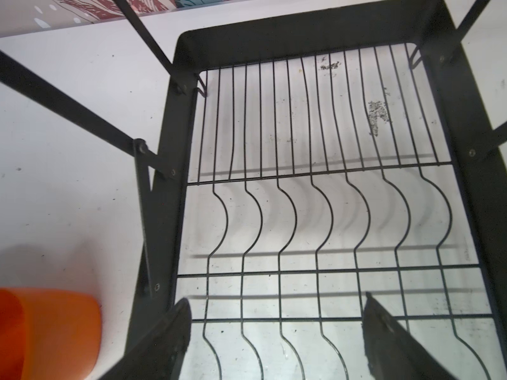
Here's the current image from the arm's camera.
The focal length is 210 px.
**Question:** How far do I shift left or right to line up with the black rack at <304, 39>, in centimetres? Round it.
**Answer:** right by 3 centimetres

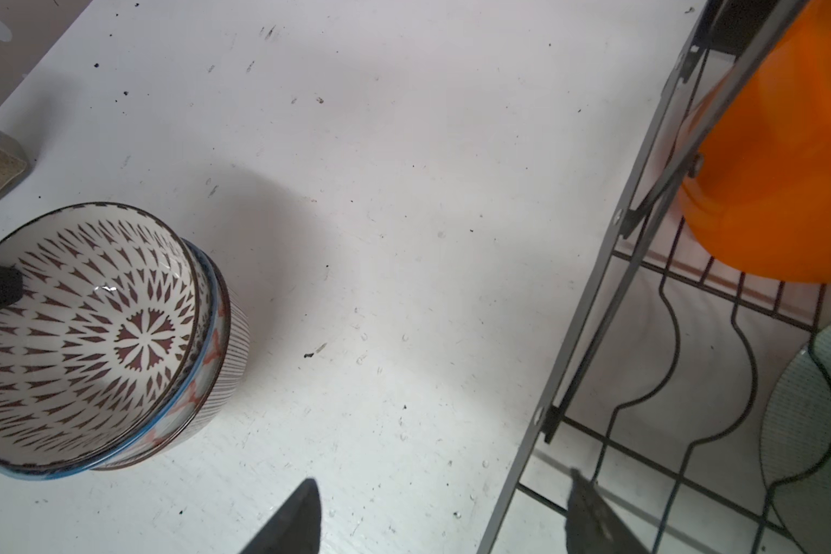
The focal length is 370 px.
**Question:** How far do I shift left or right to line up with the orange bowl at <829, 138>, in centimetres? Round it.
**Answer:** right by 14 centimetres

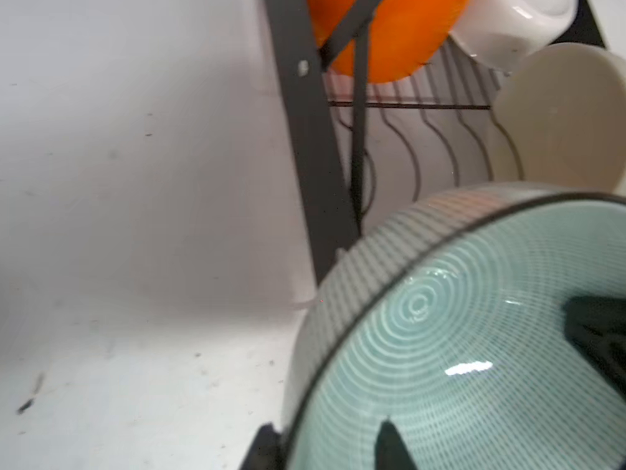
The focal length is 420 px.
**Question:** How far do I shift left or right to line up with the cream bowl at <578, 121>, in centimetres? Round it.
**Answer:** right by 17 centimetres

